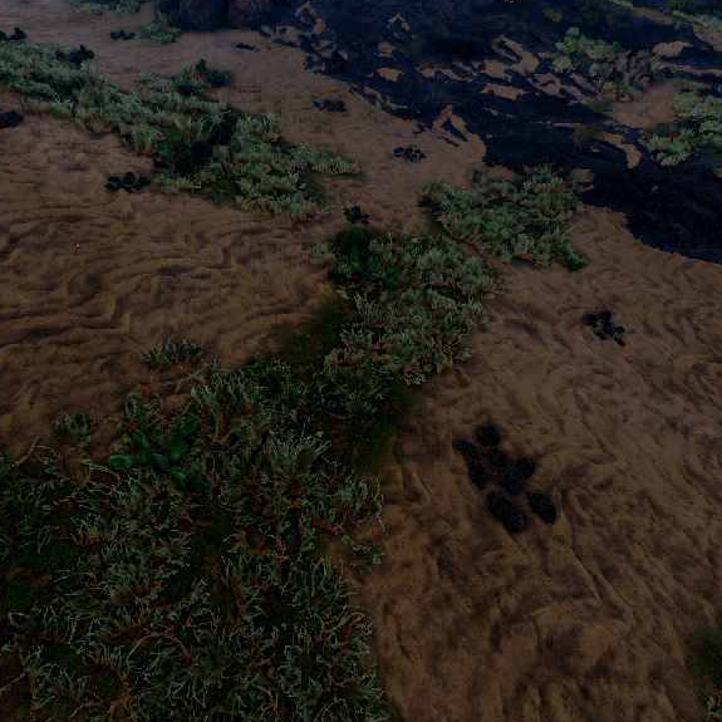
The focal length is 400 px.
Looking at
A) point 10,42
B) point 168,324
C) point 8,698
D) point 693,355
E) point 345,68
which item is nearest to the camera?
point 8,698

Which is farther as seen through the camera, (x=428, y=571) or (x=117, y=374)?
(x=117, y=374)

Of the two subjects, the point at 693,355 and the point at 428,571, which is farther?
the point at 693,355

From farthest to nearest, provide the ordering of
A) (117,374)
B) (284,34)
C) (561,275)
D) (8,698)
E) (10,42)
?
(284,34)
(10,42)
(561,275)
(117,374)
(8,698)

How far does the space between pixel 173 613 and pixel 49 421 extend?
5.21 ft

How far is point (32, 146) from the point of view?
5.26 metres

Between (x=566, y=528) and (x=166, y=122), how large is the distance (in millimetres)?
8816

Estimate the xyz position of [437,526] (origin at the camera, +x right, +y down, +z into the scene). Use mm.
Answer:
(511, 1113, 2671)

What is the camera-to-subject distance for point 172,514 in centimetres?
232

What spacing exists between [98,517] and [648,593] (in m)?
3.43

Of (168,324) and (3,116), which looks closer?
(168,324)

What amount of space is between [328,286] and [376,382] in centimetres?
153

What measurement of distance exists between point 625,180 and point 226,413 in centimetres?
879

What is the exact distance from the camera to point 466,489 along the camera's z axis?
2.94 metres

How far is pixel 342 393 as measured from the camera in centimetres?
337

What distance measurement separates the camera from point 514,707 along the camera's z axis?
2.03 metres

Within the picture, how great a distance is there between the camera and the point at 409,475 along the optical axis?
293 cm

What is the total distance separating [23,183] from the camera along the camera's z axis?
4.56 metres

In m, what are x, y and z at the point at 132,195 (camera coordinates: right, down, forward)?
(-2.91, -2.10, 5.12)

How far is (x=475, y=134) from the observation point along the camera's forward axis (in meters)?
9.37

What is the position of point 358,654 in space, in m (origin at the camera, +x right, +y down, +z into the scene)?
(-0.01, 1.46, 1.95)

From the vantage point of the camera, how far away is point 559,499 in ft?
10.1

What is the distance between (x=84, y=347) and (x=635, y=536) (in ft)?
14.5
